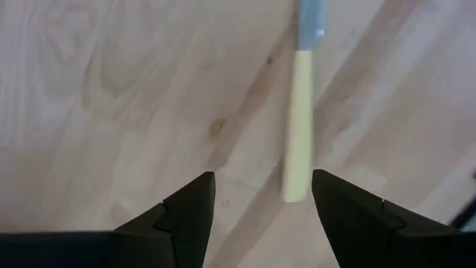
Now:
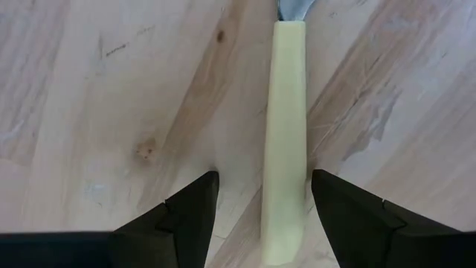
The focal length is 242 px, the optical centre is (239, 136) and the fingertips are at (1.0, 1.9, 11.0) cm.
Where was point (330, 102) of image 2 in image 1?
[327, 100]
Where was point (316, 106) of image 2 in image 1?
[319, 101]
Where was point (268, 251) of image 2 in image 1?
[286, 195]
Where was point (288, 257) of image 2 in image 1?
[299, 199]
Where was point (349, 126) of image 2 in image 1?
[338, 115]
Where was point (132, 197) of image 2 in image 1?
[204, 157]
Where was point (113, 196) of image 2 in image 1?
[192, 155]
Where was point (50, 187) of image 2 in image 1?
[155, 149]
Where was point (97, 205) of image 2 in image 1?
[182, 161]
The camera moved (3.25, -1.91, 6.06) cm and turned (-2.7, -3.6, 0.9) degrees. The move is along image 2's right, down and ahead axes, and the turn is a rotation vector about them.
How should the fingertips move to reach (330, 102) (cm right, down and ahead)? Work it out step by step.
Match in image 1: (327, 100)
Lens distortion: small, but the point shifts too little to triangulate reliably
Depth: about 9.1 cm
Right of the camera = (x - centre x) * depth / focal length = (330 - 239) * 9.1 / 242 = 3.4 cm
Down from the camera = (y - centre y) * depth / focal length = (102 - 136) * 9.1 / 242 = -1.3 cm
From the fingertips = (right, down, depth) - fingertips = (3.4, -1.3, 9.1) - (1.0, 1.9, 11.0) = (2.4, -3.2, -1.9) cm
Is that point where the fingertips would close? no
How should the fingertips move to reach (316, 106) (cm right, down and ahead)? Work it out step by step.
Match in image 1: (319, 101)
Lens distortion: small
Corrected for the turn = (319, 101) rotated by (2.7, 3.6, -0.9) degrees = (336, 87)
Shift in x = 336 - 316 = 20 px
Pixels from centre = 336 - 239 = 97 px
Depth = (focal length * move right - pixels from centre * move ahead) / shift = (242 * 3.25 - 97 * 6.06) / 20 = (786.5 - 587.82) / 20 = 198.68 / 20 = 9.9 cm
Right of the camera = (x - centre x) * depth / focal length = (316 - 239) * 9.9 / 242 = 3.2 cm
Down from the camera = (y - centre y) * depth / focal length = (106 - 136) * 9.9 / 242 = -1.2 cm
From the fingertips = (right, down, depth) - fingertips = (3.2, -1.2, 9.9) - (1.0, 1.9, 11.0) = (2.2, -3.1, -1.1) cm
Is that point where the fingertips would close? no
